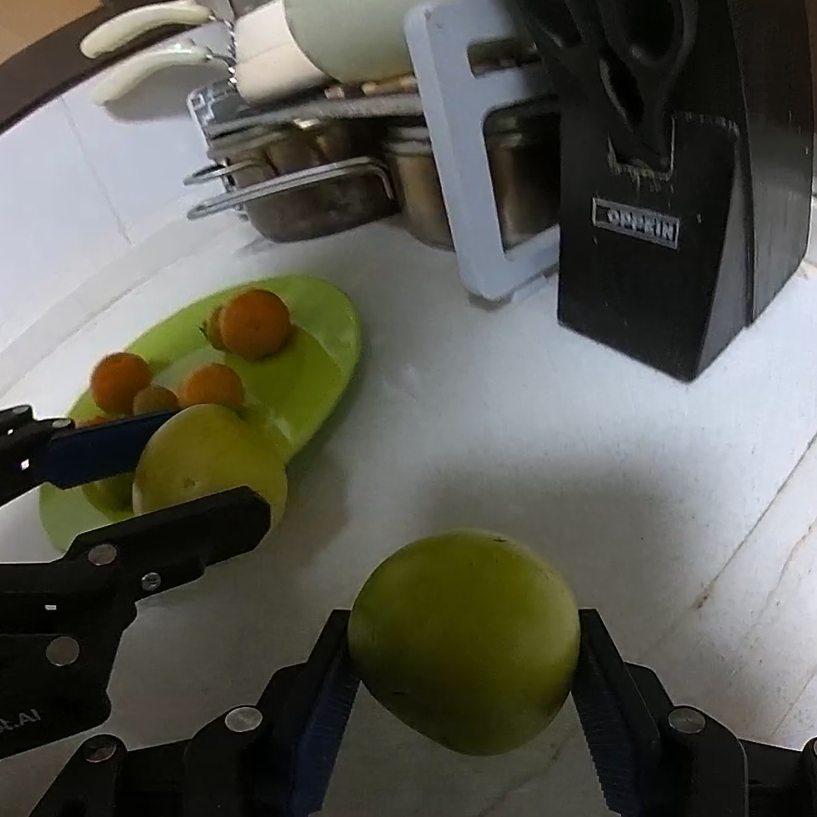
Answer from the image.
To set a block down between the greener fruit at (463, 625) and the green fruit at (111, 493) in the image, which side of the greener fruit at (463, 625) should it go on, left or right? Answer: left
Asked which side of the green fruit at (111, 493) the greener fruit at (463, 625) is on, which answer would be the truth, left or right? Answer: right
